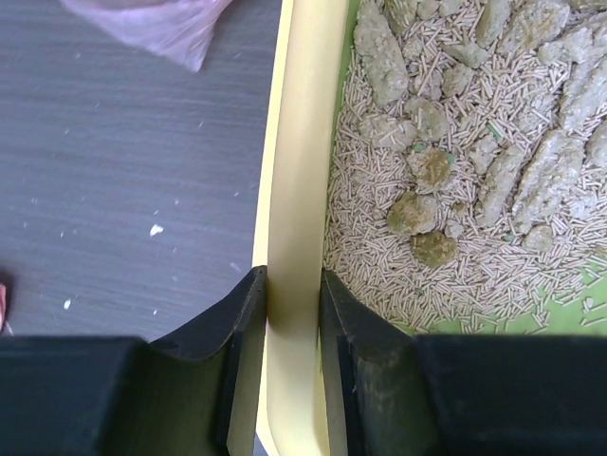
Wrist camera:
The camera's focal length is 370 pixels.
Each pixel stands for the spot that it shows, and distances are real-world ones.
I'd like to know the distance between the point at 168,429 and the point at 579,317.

I get 236 millimeters.

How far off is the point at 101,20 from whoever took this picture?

About 224 millimeters from the camera.

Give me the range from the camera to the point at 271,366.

Roughly 132 millimeters from the viewpoint.

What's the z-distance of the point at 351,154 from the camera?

214 millimeters from the camera.

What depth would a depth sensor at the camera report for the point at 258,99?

Approximately 233 millimeters.

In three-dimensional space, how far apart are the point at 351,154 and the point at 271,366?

Estimated: 129 millimeters.

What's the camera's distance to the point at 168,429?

Roughly 48 millimeters from the viewpoint.

